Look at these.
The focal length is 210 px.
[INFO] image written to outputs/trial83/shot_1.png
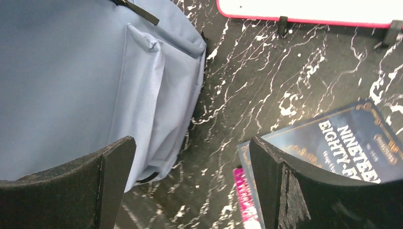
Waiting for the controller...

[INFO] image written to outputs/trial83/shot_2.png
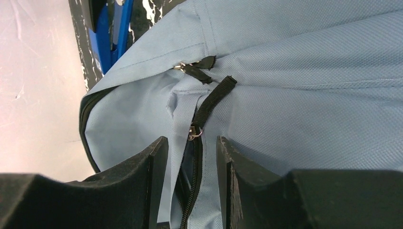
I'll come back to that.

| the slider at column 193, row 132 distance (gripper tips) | 1.5 centimetres. |
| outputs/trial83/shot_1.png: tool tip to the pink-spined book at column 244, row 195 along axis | 4.0 centimetres. |
